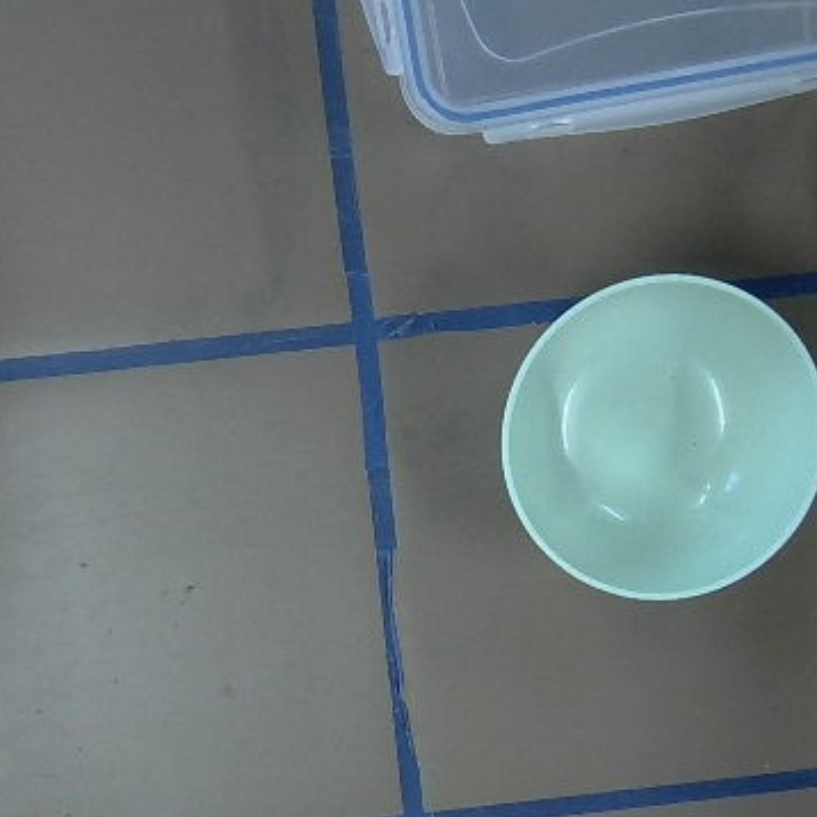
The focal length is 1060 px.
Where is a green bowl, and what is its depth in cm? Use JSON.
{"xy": [667, 407], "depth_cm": 48.7}
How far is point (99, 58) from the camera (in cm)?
45.8
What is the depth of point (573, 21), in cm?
38.8
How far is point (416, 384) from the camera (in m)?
0.486
